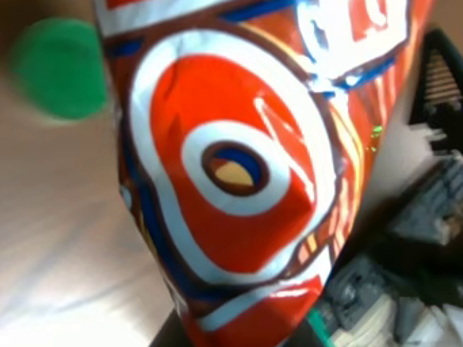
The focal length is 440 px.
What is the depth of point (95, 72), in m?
0.29
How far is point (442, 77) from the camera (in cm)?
33.5
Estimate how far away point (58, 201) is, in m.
0.36
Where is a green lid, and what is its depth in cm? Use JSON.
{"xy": [56, 53], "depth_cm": 27.8}
